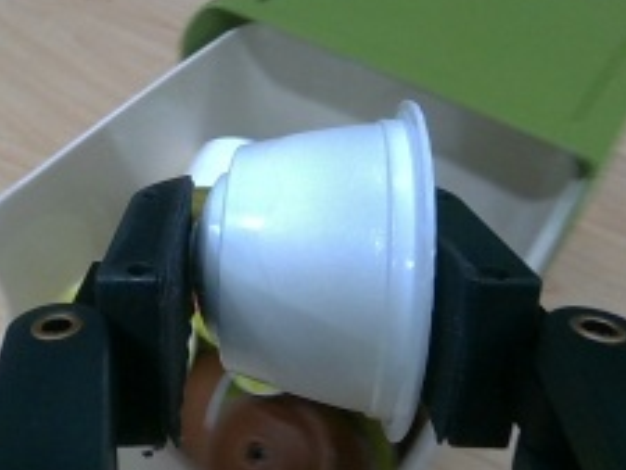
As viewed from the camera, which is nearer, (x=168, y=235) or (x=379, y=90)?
(x=168, y=235)

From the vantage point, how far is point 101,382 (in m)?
0.059

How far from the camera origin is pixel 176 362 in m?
0.079

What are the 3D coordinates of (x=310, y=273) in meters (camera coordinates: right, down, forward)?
(-0.001, 0.005, 0.083)

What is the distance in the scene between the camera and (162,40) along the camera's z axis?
1.357ft

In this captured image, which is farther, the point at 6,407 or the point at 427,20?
the point at 427,20

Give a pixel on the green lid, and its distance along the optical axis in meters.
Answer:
(460,6), 0.226 meters

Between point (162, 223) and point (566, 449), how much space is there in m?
0.056

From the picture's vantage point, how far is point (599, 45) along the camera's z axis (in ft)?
0.698

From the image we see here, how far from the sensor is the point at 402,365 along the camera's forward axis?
0.082 metres

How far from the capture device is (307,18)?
21.8cm

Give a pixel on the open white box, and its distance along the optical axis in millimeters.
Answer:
(59, 196), 189 millimeters

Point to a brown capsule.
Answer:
(262,454)

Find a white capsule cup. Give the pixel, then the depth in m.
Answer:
[324,273], 0.082 m

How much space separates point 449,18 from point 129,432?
0.631ft

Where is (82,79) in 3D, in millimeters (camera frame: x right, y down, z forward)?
(-154, -104, 382)

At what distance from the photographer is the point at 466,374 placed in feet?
0.258

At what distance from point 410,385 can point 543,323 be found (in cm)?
1.9

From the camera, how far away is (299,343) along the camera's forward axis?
0.279ft

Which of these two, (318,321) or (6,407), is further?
(318,321)

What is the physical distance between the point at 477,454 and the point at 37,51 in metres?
0.366
